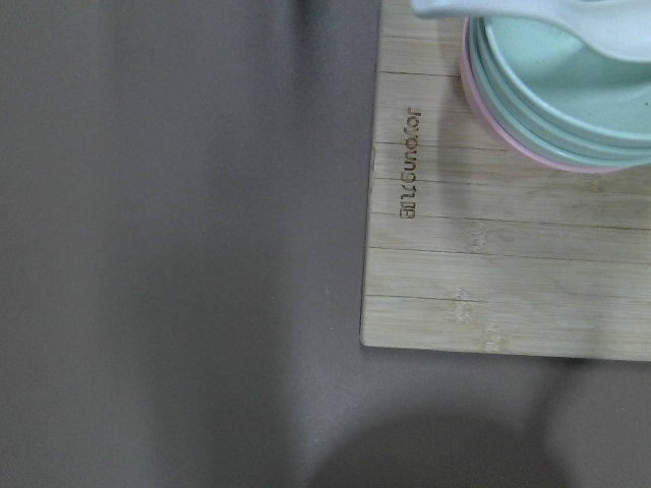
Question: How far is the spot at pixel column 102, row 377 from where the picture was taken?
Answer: About 31.5 cm from the camera.

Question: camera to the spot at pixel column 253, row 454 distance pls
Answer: I'd say 31.5 cm.

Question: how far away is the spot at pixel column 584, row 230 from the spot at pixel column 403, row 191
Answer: I'd say 11.9 cm.

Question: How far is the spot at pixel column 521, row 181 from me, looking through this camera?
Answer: Looks like 30.1 cm.

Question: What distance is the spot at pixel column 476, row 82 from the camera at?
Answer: About 23.4 cm from the camera.

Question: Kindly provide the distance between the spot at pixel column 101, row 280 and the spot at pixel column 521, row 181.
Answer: About 28.2 cm, straight-line.

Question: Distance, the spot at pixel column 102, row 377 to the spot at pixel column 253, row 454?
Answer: 11.4 cm or so.

